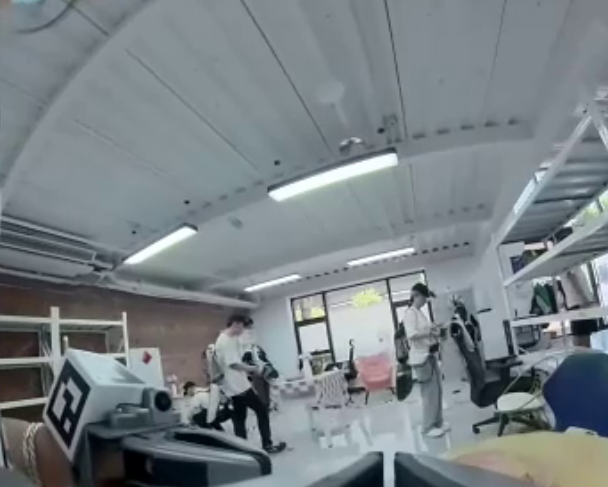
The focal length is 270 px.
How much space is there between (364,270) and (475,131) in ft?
9.88

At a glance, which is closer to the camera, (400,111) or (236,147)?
(400,111)

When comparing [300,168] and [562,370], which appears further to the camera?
[300,168]

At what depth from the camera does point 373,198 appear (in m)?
3.56

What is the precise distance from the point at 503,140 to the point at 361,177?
1.56 meters

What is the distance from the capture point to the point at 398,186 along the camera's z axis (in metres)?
3.30

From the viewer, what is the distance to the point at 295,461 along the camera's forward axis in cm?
229.4

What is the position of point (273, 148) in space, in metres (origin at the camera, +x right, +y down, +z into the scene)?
(-0.298, -0.876, 2.637)

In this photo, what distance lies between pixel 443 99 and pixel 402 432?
11.158 feet

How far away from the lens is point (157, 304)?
16.235 feet

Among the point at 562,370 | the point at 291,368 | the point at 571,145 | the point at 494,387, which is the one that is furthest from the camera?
the point at 291,368

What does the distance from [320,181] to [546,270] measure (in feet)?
7.05

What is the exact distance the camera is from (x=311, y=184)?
2512 mm

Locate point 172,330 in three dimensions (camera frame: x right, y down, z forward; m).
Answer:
(-2.550, 1.488, 4.944)

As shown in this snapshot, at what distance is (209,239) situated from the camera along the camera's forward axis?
13.657ft

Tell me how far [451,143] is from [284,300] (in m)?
3.84

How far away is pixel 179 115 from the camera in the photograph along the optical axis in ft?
7.04

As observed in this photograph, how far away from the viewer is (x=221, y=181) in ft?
9.76

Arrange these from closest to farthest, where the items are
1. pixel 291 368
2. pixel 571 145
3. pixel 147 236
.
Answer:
pixel 571 145 < pixel 147 236 < pixel 291 368

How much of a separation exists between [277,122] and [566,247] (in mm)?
2297

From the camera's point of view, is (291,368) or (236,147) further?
(291,368)

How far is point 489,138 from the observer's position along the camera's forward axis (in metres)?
2.19

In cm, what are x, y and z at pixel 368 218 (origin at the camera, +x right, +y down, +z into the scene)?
(92.9, -39.4, 401.4)
